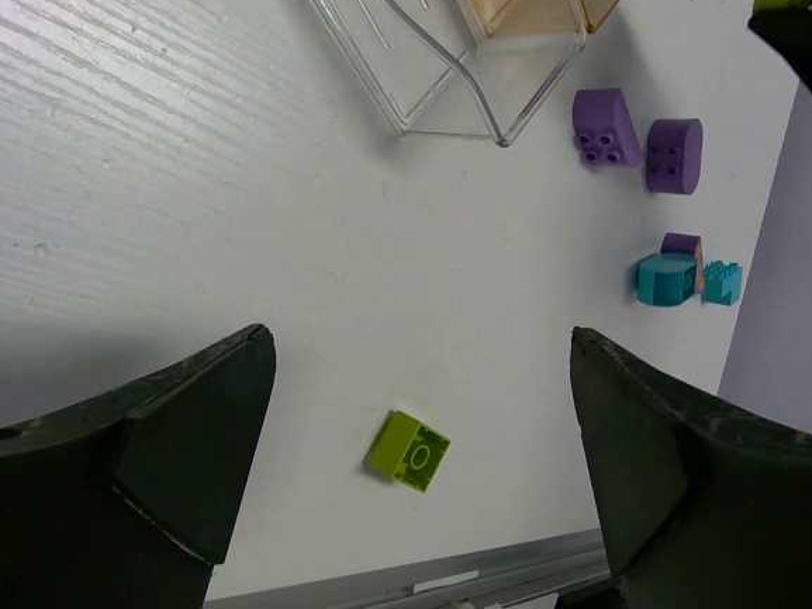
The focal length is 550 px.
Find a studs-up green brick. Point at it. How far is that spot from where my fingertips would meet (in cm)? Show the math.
Where the fingertips would meet: at (419, 339), depth ≈ 14.9 cm
Studs-up green brick: at (408, 450), depth ≈ 29.2 cm
Forward = object depth - fingertip depth = 29.2 - 14.9 = 14.3 cm
Right of the fingertips ≈ -1.1 cm
Down from the fingertips ≈ 7.5 cm
Total distance = √(forward² + right² + down²) = √(14.3² + (-1.1)² + 7.5²) = 16.2 cm
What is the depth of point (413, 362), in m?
0.31
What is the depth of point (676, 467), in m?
0.08
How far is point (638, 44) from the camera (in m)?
0.42
